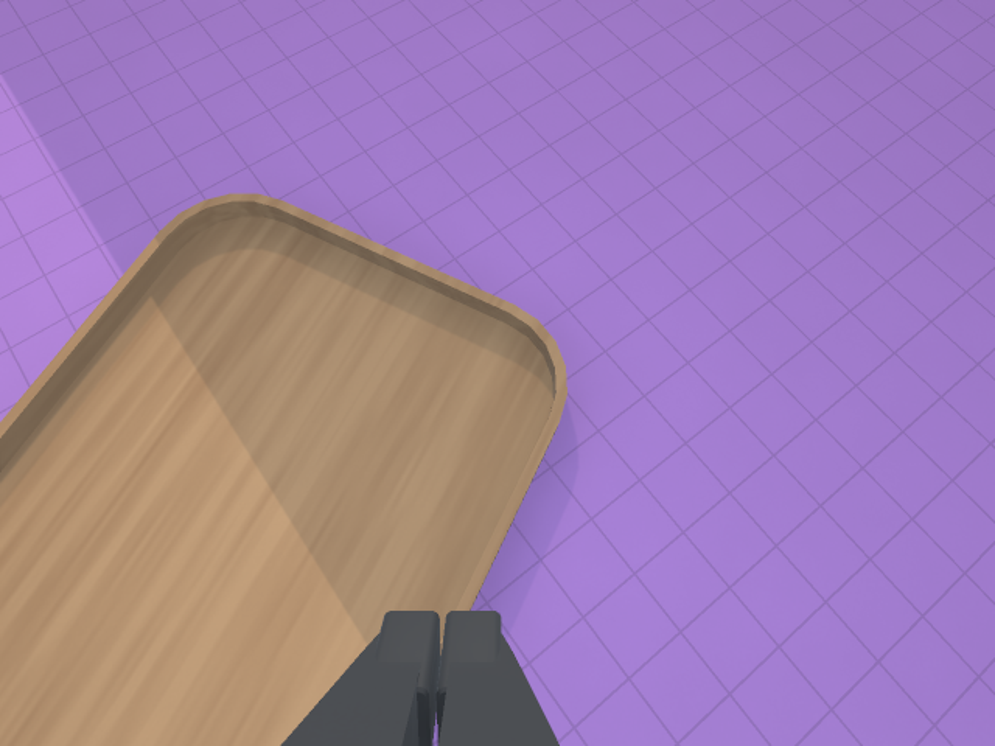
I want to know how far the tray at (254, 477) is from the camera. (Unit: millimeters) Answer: 164 millimetres
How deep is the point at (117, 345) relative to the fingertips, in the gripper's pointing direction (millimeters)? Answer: 86 millimetres
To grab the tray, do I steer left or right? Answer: left
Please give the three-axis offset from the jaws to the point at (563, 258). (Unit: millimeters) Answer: right: 31 millimetres, up: 56 millimetres and forward: 110 millimetres
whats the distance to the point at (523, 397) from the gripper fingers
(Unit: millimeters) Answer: 82 millimetres
